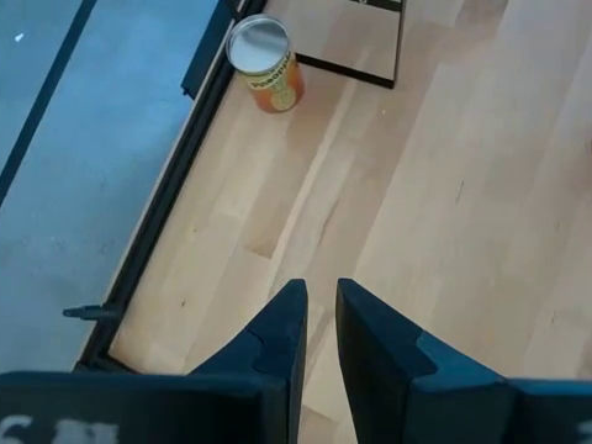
- Lining up with the can @ column 262, row 57 — what's the left/right and up/down move for the gripper?
- Just 3.1 cm to the left and 7.9 cm up.
- Tool tip moves 80 cm along its heading. Still short of the can @ column 262, row 57 afterwards?
- no
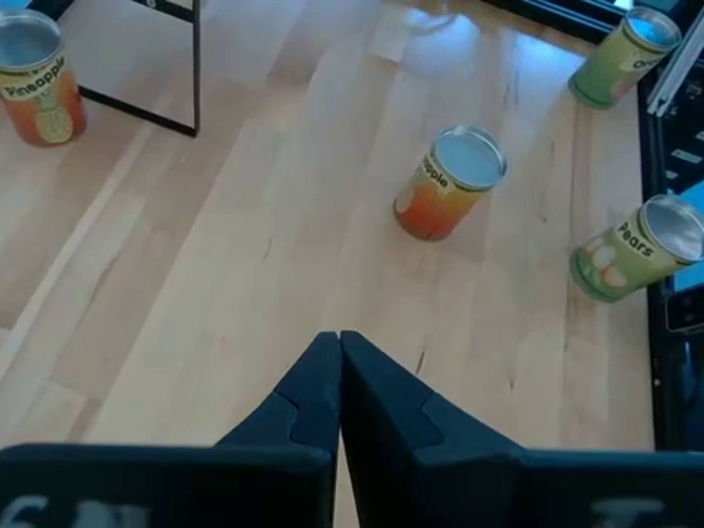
- Tool tip moves 13 cm along its heading. Still short of the green-labelled can @ column 662, row 241 afterwards?
- yes
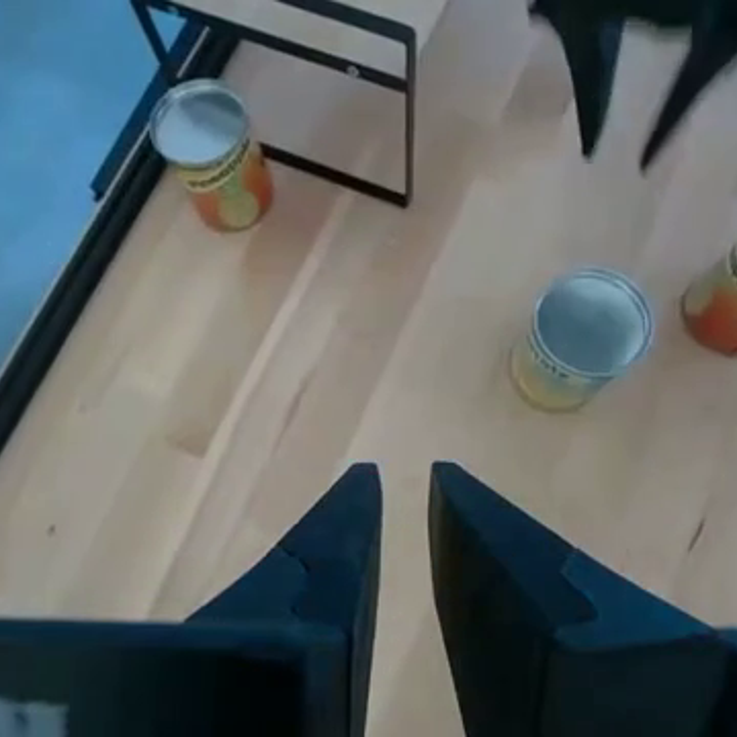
- Tool tip moves 60 cm along its heading. Still short of the can @ column 201, row 140 afterwards?
- no
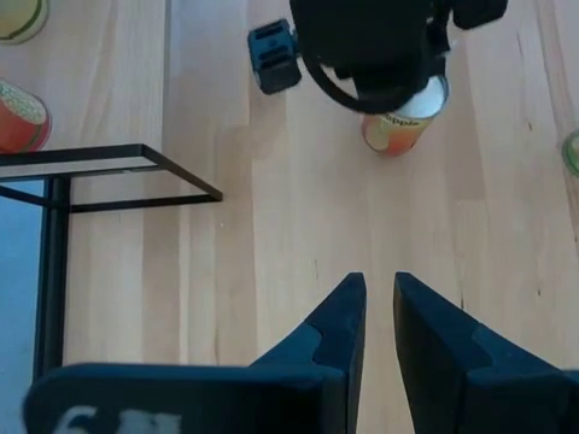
- Tool tip moves 9 cm along its heading. Still short of the orange can @ column 0, row 116 afterwards?
- yes
